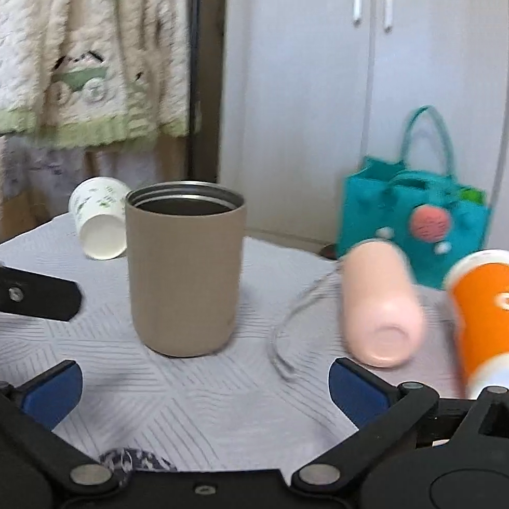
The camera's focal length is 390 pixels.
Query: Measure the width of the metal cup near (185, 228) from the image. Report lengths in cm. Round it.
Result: It measures about 7 centimeters.
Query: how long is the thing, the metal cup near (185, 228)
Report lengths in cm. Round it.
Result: About 12 centimeters, I think.
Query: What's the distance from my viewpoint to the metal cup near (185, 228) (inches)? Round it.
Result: Around 8 inches.
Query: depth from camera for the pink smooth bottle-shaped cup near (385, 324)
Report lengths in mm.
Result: Approximately 232 millimeters.
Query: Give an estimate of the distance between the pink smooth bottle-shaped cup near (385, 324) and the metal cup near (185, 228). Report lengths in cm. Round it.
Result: My estimate is 14 centimeters.
